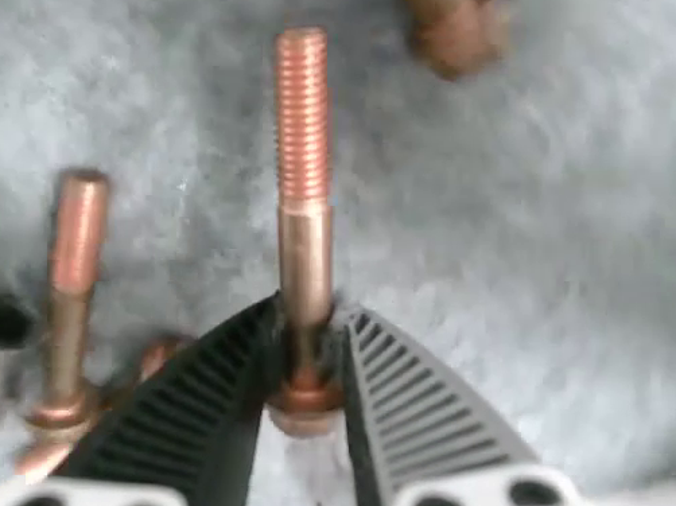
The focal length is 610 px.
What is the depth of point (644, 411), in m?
0.188
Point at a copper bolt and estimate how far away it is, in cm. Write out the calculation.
Position in the image: (307, 394)
Edges: (307, 28), (307, 415)
Apparent size = 415 - 28 = 387 px
Actual size: about 7.2 cm
Distance = focal length * actual size / apparent size = 610 * 7.2 / 387 = 11.3 cm
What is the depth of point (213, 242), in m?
0.146
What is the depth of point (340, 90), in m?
0.125
